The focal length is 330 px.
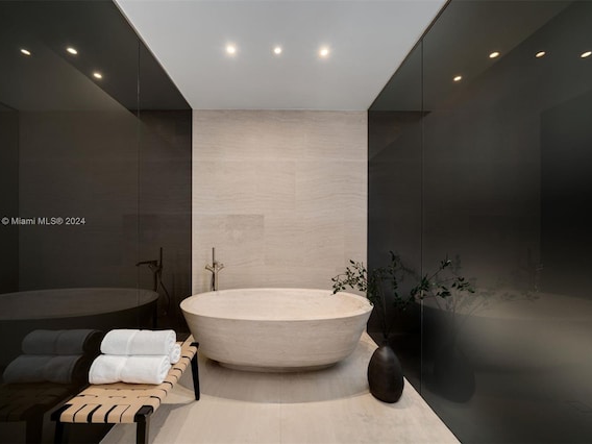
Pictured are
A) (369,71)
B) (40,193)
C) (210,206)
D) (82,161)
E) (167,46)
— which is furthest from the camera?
(210,206)

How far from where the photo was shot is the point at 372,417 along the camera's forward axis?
2090 mm

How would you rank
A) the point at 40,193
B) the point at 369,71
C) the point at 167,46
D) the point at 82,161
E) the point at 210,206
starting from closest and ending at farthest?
the point at 40,193
the point at 82,161
the point at 167,46
the point at 369,71
the point at 210,206

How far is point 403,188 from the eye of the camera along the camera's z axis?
268cm

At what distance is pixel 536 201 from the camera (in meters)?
1.34

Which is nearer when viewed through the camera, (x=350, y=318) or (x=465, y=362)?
(x=465, y=362)

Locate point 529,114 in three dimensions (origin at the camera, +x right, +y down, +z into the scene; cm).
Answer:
(96, -44, 138)

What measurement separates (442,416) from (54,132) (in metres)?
2.62

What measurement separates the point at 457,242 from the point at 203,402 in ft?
6.39

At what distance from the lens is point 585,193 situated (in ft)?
3.75

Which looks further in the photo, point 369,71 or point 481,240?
point 369,71

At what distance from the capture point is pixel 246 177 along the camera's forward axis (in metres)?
3.69

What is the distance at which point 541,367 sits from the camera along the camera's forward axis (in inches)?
51.6

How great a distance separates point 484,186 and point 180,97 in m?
2.87

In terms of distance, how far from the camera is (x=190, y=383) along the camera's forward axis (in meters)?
2.50

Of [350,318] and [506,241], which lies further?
[350,318]

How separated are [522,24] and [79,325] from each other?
2.46 meters

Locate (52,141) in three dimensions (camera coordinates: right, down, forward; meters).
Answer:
(-1.08, -0.36, 1.42)

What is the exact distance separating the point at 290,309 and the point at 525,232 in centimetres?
245

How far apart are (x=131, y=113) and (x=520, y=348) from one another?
2.56 metres

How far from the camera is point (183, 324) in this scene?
3267 millimetres

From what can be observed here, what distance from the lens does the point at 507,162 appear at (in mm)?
1503

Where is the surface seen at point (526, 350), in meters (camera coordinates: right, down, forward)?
(0.95, 0.53, 1.38)
